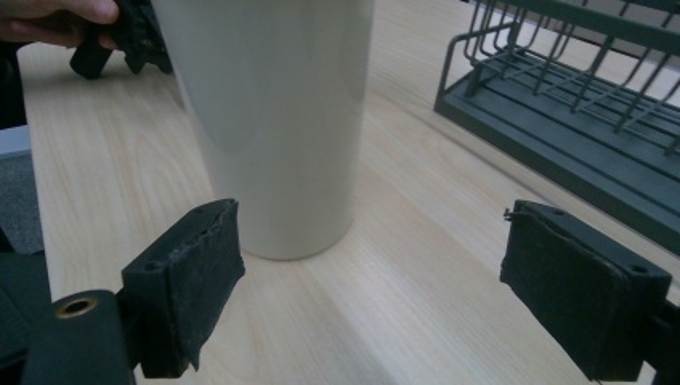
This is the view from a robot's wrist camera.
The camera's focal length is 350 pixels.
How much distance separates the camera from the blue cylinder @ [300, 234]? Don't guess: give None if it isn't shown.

None

